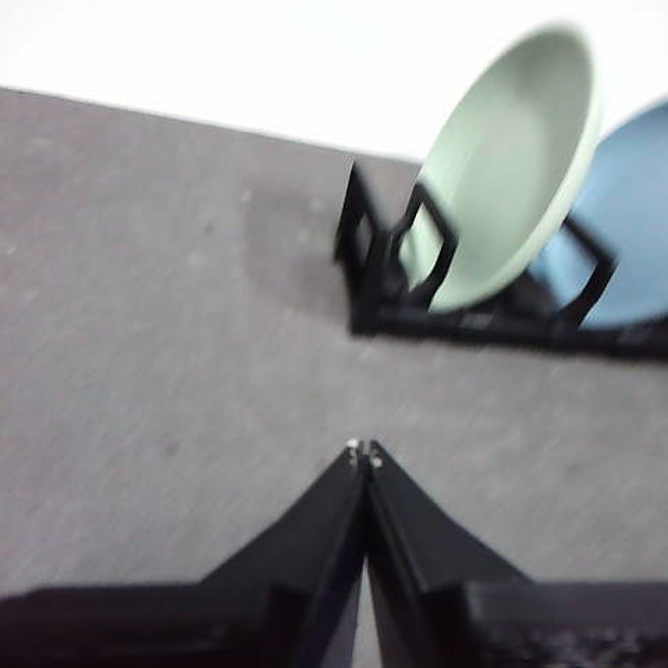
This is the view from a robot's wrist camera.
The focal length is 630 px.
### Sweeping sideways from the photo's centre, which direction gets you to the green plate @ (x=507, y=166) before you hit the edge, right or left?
right

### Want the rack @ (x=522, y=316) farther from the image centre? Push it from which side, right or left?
left

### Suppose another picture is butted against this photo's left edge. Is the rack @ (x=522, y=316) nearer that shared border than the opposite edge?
no

